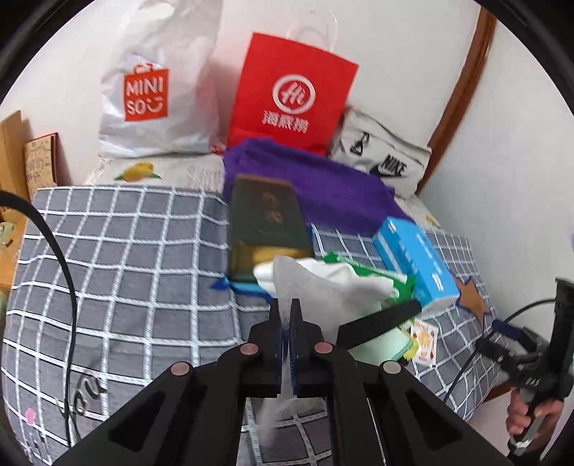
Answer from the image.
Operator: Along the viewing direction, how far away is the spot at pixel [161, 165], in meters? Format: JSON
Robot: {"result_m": 0.336}
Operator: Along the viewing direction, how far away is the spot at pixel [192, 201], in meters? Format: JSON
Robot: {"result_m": 0.273}
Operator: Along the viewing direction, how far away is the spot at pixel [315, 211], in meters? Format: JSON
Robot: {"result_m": 0.324}
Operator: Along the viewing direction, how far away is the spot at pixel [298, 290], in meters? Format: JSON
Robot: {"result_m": 0.133}
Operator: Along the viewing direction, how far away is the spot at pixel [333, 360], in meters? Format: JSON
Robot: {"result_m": 0.068}
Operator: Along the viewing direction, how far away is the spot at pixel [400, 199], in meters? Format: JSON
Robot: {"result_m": 0.573}
